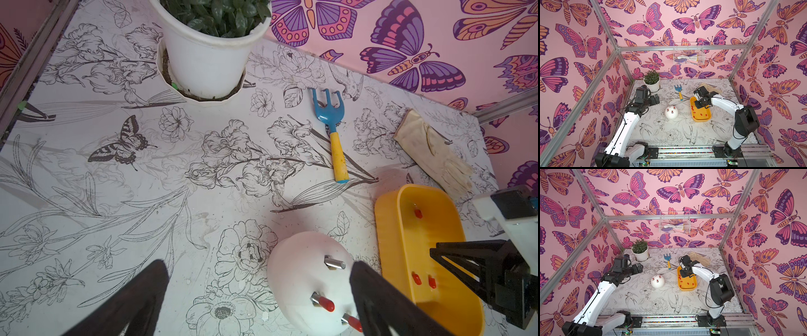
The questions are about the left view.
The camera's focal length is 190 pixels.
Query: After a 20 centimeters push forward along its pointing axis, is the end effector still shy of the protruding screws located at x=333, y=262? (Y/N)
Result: N
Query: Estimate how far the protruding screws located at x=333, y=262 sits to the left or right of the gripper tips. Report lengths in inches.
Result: right by 3.4
